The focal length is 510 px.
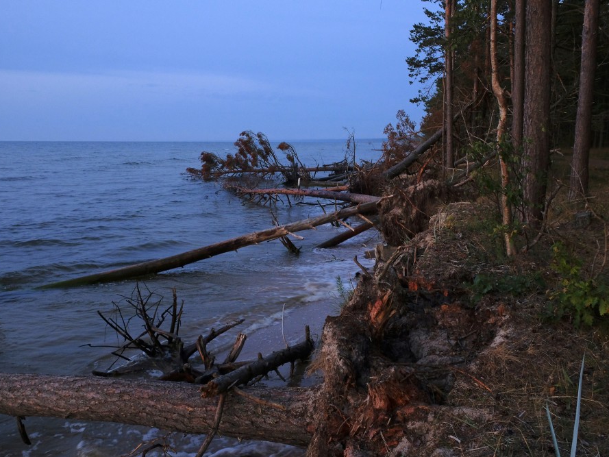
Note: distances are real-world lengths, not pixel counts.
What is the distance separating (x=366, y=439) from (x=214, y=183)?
101 feet

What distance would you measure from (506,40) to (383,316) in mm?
17425

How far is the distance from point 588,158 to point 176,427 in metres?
10.1

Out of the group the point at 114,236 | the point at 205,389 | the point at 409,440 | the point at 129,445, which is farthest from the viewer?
the point at 114,236

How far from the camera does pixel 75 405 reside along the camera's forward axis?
3.79m

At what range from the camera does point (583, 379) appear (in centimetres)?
325

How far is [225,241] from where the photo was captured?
9829mm

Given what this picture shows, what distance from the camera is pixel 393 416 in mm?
3082

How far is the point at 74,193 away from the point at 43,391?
24.9 metres

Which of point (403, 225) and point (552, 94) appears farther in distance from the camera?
point (552, 94)

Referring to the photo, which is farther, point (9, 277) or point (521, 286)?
point (9, 277)

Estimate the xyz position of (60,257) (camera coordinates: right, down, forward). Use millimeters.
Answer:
(-5986, 706, 12456)

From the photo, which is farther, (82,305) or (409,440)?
(82,305)

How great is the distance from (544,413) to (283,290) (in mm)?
6191

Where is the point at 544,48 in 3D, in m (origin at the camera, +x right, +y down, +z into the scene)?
(3.35, -2.51, 7.13)

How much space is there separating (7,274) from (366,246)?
7.92 m

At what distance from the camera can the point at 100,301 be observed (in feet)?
28.6

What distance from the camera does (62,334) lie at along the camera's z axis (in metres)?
7.24

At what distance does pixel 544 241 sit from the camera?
5931 mm

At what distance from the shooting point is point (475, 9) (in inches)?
356

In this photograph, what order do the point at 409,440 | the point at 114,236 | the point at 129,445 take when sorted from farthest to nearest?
1. the point at 114,236
2. the point at 129,445
3. the point at 409,440

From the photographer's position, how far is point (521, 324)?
398cm

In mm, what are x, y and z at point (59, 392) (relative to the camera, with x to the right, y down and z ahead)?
(-1853, 1237, 3835)
